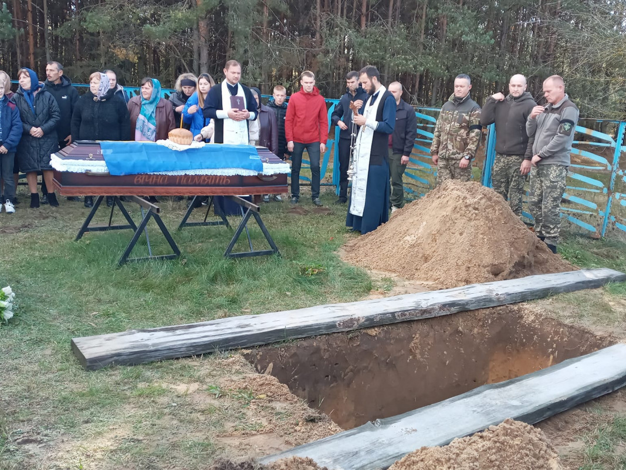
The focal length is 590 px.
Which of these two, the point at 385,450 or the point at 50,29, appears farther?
the point at 50,29

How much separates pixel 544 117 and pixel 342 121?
10.5 feet

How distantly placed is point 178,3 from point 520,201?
8.74 metres

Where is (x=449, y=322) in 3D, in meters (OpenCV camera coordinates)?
(1.03, 0.67, 4.45)

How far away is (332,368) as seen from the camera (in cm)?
396

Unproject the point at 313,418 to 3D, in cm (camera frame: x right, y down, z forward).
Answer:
(0, 92, 297)

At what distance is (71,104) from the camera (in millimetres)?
7915

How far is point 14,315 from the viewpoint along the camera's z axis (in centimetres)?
408

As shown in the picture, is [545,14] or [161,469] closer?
[161,469]

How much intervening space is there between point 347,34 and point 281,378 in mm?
10913

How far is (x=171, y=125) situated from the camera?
792 centimetres

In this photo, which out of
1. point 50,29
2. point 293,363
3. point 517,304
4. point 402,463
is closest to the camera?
point 402,463

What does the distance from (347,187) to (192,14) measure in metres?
4.92

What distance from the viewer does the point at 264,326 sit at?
3.85m

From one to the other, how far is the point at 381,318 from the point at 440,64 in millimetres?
10736

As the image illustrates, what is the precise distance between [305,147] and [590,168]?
155 inches

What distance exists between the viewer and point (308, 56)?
13.8 metres

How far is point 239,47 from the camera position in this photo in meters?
12.4

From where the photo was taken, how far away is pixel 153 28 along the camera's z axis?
37.2 ft

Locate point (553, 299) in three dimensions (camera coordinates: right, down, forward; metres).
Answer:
(2.01, 0.54, 4.84)

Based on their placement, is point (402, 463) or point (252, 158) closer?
point (402, 463)

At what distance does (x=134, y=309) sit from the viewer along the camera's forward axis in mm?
4366

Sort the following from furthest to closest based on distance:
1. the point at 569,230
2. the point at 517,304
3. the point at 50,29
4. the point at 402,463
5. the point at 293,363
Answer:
the point at 50,29 > the point at 569,230 > the point at 517,304 > the point at 293,363 > the point at 402,463
